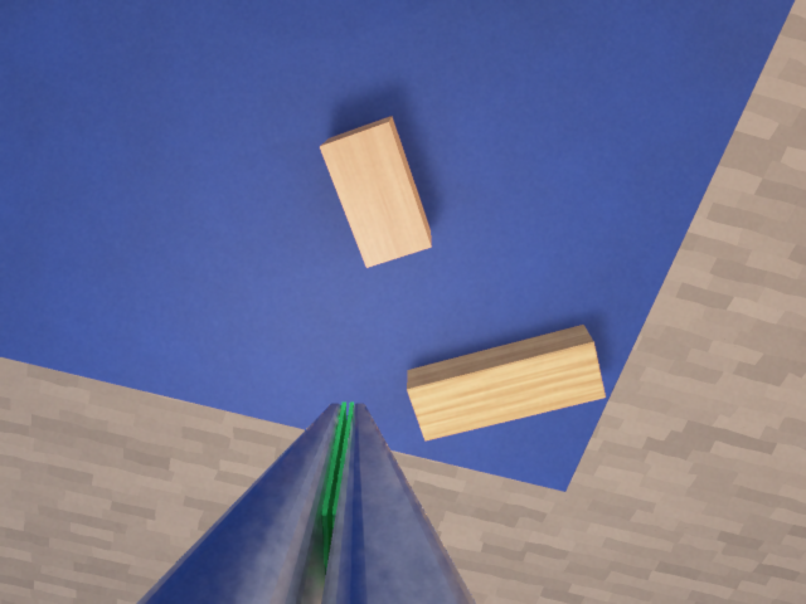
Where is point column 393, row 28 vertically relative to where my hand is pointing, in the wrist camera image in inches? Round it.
Up: 3 in.
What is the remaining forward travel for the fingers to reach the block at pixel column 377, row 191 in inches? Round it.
About 10 in.
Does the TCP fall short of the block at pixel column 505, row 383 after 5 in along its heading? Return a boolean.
True
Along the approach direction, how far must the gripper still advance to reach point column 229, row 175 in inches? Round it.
About 12 in.
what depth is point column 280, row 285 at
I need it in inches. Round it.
About 17 in.
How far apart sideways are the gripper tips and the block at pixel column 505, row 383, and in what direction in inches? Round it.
Right: 3 in.
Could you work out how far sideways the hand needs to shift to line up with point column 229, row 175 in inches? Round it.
Left: 4 in.
